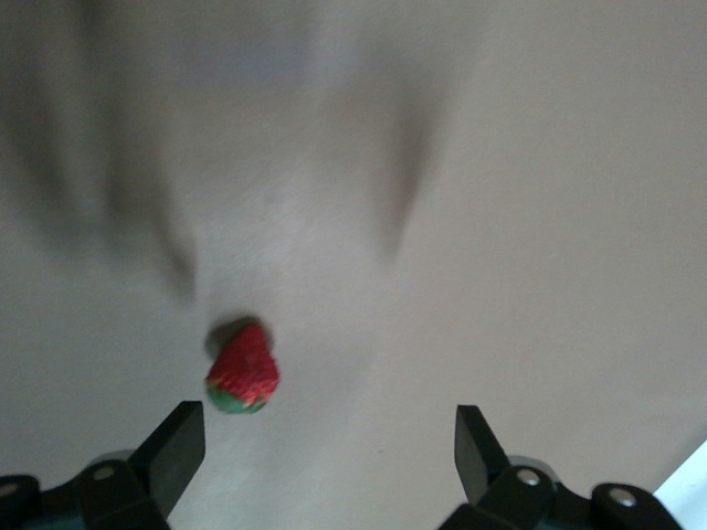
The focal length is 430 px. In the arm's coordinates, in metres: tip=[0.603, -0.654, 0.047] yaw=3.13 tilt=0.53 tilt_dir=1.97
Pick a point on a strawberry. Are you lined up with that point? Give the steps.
Strawberry: pixel (244, 378)
Where the gripper would land: (309, 336)
Gap right in the picture ≈ -0.031 m
Gap up in the picture ≈ 0.005 m, after correcting for the viewing angle (in raw pixels, the point is below the landing spot)
Picture right, in the arm's axes = (cos(yaw), sin(yaw)) = (cos(3.13), sin(3.13)) = (-1.000, 0.012)
Picture up, in the arm's axes = (-sin(yaw), cos(yaw)) = (-0.012, -1.000)
Move = gap right · picture right + gap up · picture up = -0.031 · (-1.000, 0.012) + 0.005 · (-0.012, -1.000) = (0.031, -0.005) m
Goal = tip + move = (0.603, -0.654) + (0.031, -0.005) = (0.634, -0.659) m
Distance to move = √(0.031² + (-0.005)²) = 0.031 m
Lined up (within 0.02 m)? 0.031 ≥ 0.02, so no
